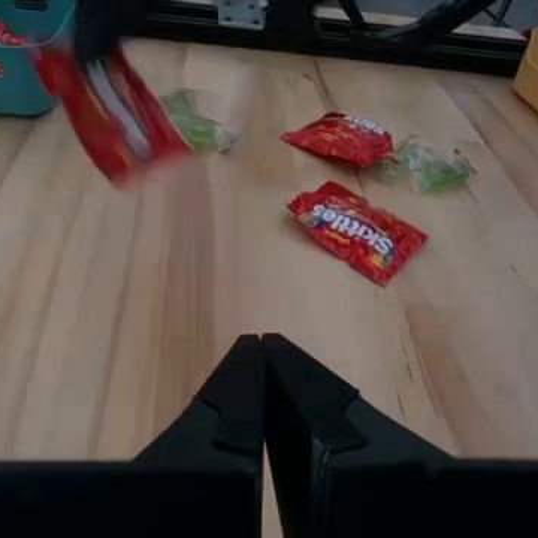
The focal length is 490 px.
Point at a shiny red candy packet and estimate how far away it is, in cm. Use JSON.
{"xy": [360, 232], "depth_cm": 30.8}
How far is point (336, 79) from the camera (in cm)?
50.0
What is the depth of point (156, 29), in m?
0.527
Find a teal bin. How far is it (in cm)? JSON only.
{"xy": [8, 91], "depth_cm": 36.0}
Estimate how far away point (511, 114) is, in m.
0.487
